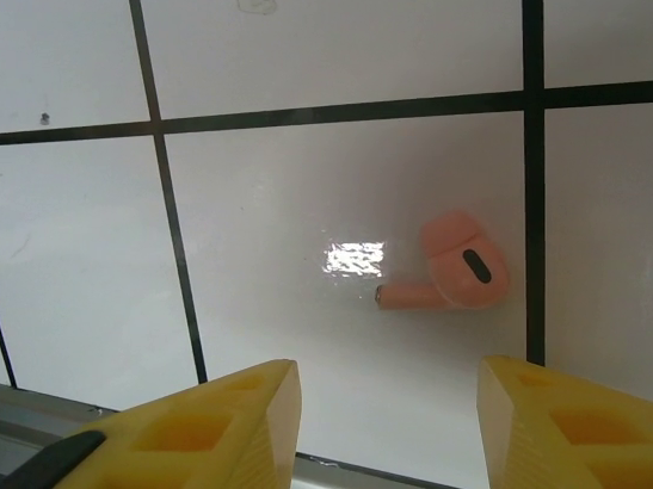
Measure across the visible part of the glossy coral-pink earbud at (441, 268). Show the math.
Real size ≈ 2.2 cm
Endpoints: (441, 216), (442, 308)
Size in pixels = √((442 − 441)² + (308 − 216)²) = 92 px
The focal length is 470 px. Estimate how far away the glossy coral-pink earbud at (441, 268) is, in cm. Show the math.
Depth = focal length × real size ÷ size in pixels = 470 × 2.2 ÷ 92 = 11.2 cm
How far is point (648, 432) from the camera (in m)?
0.062
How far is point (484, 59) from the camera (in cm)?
9.6
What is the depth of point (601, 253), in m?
0.097
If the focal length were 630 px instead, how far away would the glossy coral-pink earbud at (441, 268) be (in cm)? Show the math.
Depth = focal length × real size ÷ size in pixels = 630 × 2.2 ÷ 92 = 15.1 cm
